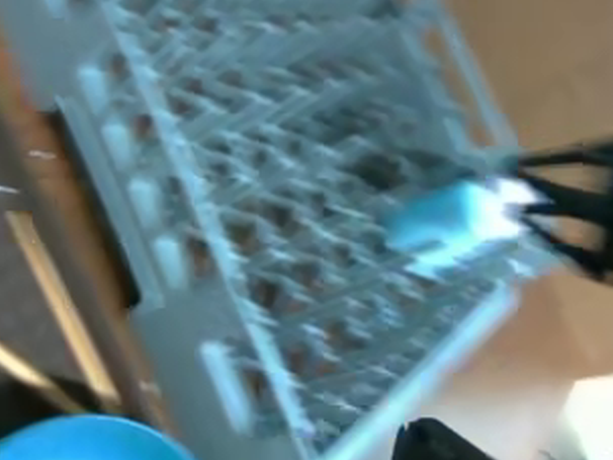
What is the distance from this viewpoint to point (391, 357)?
59.7cm

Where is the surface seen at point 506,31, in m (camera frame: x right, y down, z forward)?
(0.254, -0.258, 0.898)

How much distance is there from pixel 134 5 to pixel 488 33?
1.801ft

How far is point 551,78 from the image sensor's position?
88.9cm

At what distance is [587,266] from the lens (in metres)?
0.507

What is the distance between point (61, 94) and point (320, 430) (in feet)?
1.027

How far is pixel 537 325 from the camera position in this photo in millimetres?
907

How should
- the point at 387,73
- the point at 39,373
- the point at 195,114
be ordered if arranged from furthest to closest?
1. the point at 387,73
2. the point at 195,114
3. the point at 39,373

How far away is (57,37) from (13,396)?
221 mm

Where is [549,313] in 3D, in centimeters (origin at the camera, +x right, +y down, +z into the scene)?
(32.1, 11.1, 95.1)

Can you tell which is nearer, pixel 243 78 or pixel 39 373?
pixel 39 373

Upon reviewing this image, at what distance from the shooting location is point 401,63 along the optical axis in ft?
2.512

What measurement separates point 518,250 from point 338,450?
37.3 centimetres

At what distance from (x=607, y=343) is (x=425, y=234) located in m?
0.489

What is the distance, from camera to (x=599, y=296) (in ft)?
3.148

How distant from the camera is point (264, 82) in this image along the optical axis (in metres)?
0.609

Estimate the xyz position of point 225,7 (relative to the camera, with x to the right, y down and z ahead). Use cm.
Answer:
(-7.4, -20.1, 58.6)

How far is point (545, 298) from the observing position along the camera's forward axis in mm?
960

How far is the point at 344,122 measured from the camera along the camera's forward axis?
69.1 cm

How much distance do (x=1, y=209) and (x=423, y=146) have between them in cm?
51.6

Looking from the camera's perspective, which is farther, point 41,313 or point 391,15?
point 391,15

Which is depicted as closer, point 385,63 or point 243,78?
point 243,78

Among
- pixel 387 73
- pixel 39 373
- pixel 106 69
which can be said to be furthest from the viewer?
pixel 387 73
